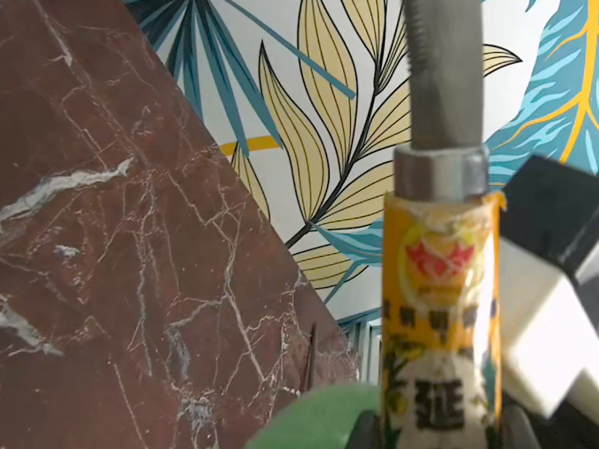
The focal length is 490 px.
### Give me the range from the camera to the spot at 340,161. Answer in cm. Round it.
~61cm.

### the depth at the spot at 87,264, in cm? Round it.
~37cm.

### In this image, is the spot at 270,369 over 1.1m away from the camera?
Nope.

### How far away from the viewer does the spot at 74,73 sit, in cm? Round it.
~42cm.

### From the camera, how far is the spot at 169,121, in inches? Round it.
~20in.

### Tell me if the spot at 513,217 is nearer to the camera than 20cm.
Yep.

